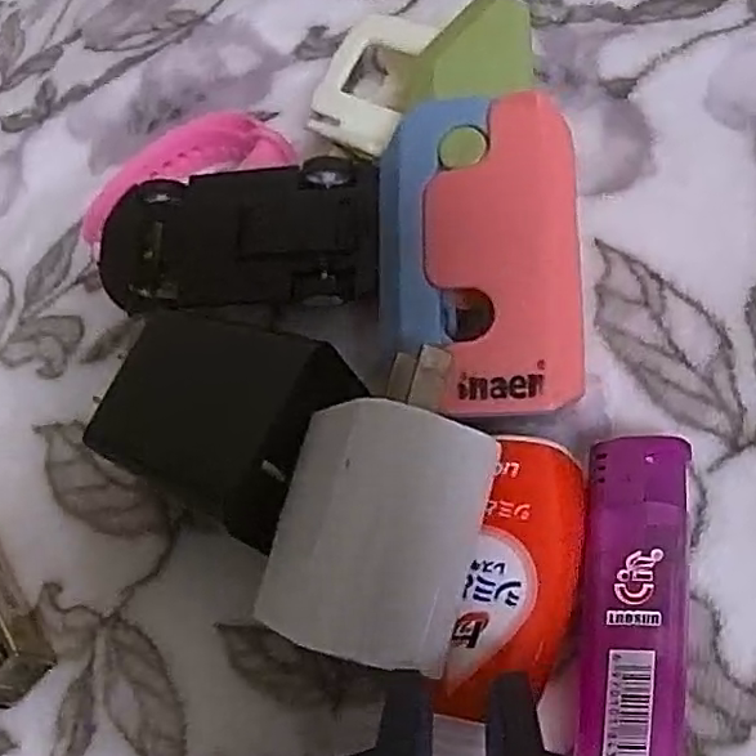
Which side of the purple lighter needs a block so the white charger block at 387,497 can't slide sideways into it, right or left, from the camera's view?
left

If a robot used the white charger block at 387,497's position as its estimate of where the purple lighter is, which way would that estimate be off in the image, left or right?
left

